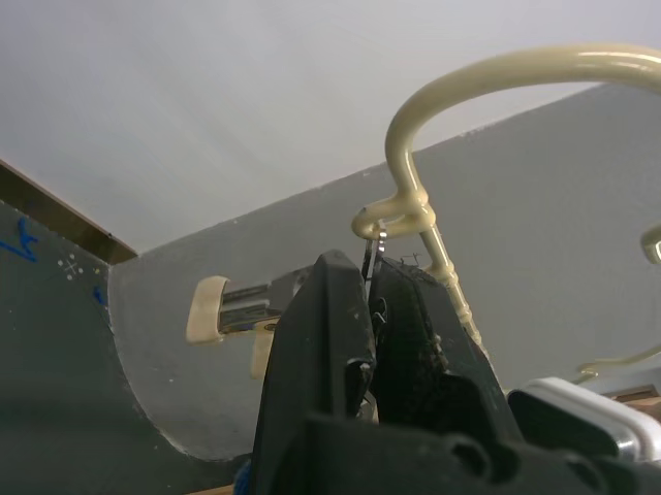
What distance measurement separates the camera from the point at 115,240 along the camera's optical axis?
824 mm

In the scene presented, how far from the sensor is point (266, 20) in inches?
21.29

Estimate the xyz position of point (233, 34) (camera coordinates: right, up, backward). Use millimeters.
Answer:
(-132, 294, -550)

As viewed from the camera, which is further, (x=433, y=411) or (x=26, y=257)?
(x=26, y=257)

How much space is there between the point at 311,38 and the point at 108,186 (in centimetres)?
46.1

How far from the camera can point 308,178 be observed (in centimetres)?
79.4

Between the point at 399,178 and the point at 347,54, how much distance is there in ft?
1.858

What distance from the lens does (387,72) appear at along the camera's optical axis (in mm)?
626

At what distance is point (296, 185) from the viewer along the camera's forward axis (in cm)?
80.3

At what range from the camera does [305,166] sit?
0.770 meters

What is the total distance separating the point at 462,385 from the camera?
0.205 feet

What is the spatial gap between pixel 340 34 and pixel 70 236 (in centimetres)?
63.2

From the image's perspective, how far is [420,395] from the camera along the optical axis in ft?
0.212

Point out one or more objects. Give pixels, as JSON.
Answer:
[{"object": "metal clip", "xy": [231, 307]}]

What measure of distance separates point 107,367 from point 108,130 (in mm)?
441

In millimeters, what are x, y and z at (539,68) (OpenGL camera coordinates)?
(41, 36, -79)

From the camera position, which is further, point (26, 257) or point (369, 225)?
point (26, 257)

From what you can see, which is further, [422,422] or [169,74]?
[169,74]
